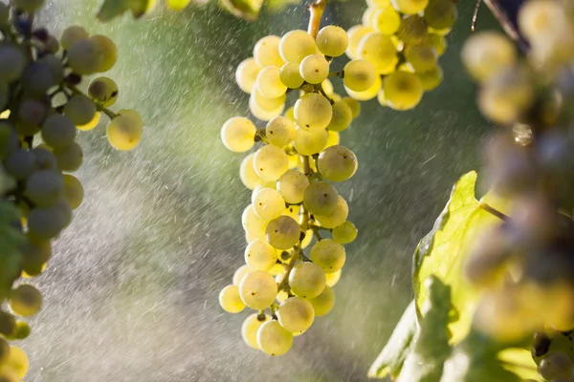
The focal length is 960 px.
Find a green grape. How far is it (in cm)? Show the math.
Location: (488, 54)
Endpoints: (462, 59), (515, 49)
Apparent span = √((515 − 462)² + (59 − 49)²) = 54 px
Actual span ≈ 1.4 cm
Depth = focal length × actual span ÷ apparent span = 960 × 1.4 ÷ 54 = 24.9 cm
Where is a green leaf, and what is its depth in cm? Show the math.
Location: (396, 347)
Endpoints: (380, 377), (413, 300)
Apparent span = √((413 − 380)² + (377 − 300)²) = 84 px
Actual span ≈ 3.6 cm
Depth = focal length × actual span ÷ apparent span = 960 × 3.6 ÷ 84 = 41.1 cm
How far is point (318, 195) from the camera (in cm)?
36.4
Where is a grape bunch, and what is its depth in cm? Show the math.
Location: (294, 183)
Endpoints: (276, 352), (314, 17)
Apparent span = √((314 − 276)² + (352 − 17)²) = 337 px
Actual span ≈ 13.4 cm
Depth = focal length × actual span ÷ apparent span = 960 × 13.4 ÷ 337 = 38.2 cm
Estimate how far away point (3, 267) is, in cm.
27.8
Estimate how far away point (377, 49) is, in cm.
38.7
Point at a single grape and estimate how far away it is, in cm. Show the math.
Location: (257, 289)
Endpoints: (255, 270), (260, 308)
Apparent span = √((260 − 255)² + (308 − 270)²) = 38 px
Actual span ≈ 1.5 cm
Depth = focal length × actual span ÷ apparent span = 960 × 1.5 ÷ 38 = 37.9 cm
